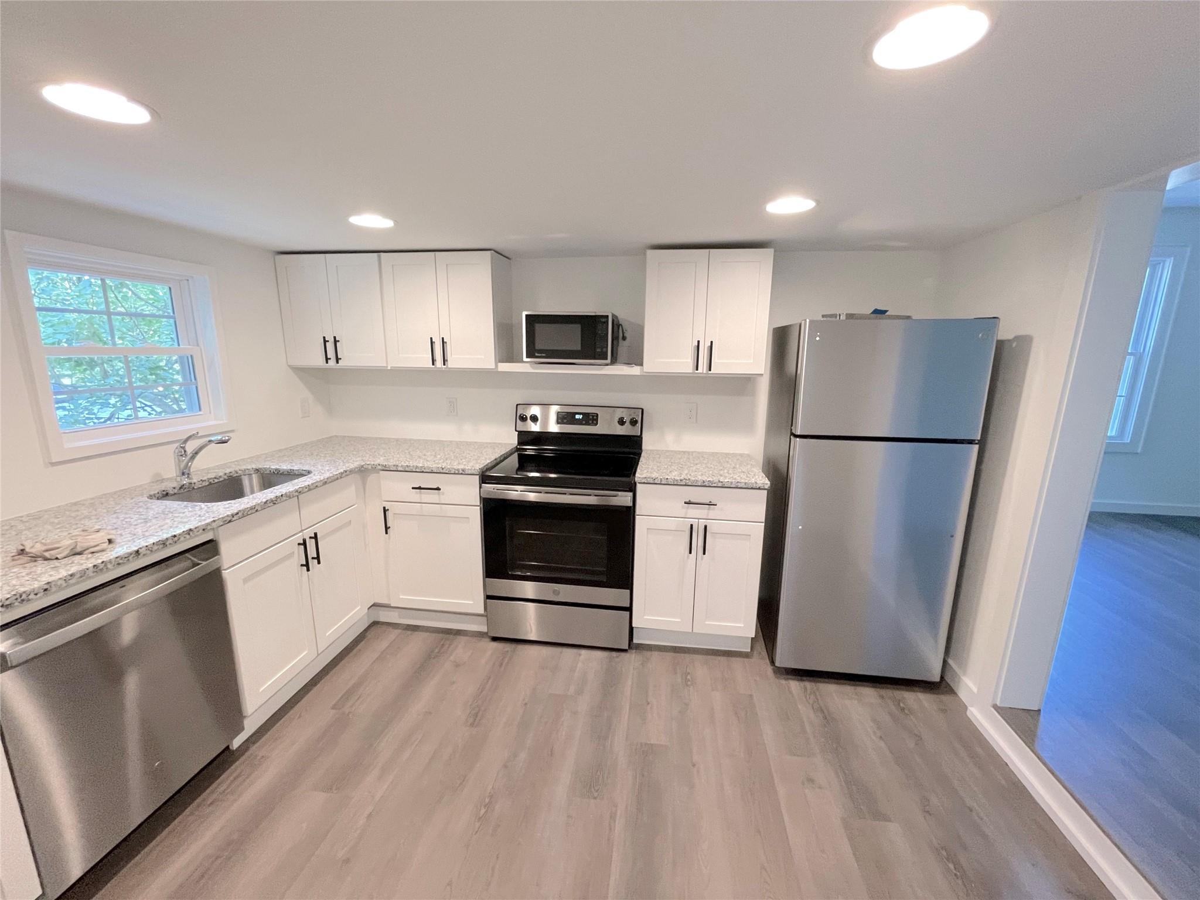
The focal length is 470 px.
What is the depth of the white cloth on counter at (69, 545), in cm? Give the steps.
Edge pixels: (10, 557), (115, 537)
Real size: about 30.5 cm
Apparent size = sqrt((115 - 10)^2 + (557 - 537)^2) = 107 px
Depth = focal length * real size / apparent size = 470 * 30.5 / 107 = 134.0 cm
